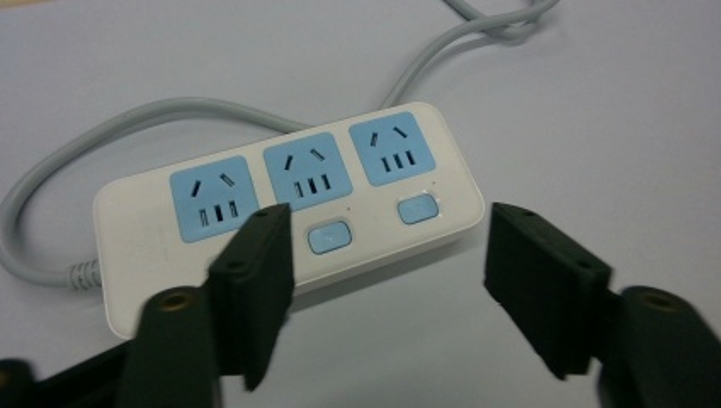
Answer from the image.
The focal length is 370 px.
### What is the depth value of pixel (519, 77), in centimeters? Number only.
24.2

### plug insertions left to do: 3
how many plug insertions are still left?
there are 3 plug insertions left.

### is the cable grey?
yes, the cable is grey.

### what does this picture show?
it shows a white and blue power strip with a grey cable on a pale surface, seen between two black gripper jaws.

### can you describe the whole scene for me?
a white power strip with light blue socket panels and switches lies at an angle on a plain pale surface. a grey cable comes out of its left end and loops around behind it. the dark jaws of a gripper show at the bottom left and right, looking a bit blurry.

